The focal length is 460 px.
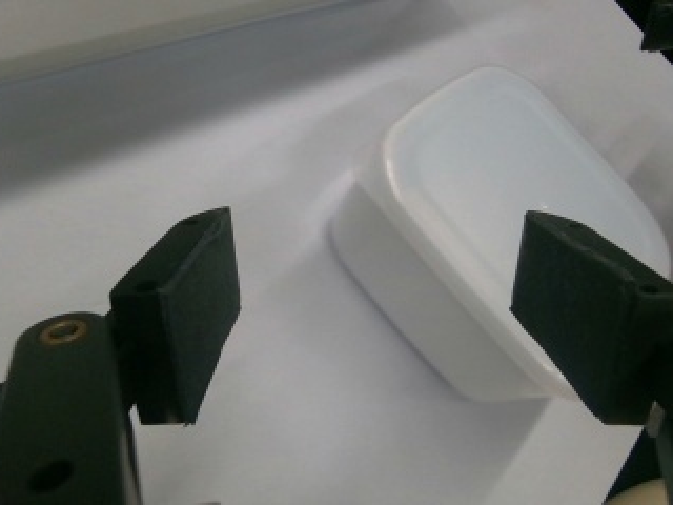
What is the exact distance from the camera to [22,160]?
0.559ft

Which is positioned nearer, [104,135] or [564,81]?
[104,135]

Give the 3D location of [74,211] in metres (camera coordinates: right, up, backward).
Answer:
(-0.097, 0.015, -0.171)

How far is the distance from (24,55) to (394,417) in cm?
20.3

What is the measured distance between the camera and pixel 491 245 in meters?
0.158

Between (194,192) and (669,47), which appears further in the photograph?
(669,47)

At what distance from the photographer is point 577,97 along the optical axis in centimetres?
34.8

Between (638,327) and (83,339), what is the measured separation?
0.086 meters

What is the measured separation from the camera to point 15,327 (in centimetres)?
15.0

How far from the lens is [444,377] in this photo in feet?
0.674

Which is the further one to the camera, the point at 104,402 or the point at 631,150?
the point at 631,150

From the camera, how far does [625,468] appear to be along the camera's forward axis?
225 mm

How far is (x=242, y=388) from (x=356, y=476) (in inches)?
2.17

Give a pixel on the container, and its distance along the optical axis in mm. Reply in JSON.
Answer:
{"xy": [520, 198], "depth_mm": 175}

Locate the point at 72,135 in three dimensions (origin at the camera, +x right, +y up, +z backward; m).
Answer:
(-0.104, 0.046, -0.182)

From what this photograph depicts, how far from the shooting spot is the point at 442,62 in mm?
296

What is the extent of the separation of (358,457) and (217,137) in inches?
5.86

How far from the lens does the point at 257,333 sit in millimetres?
180
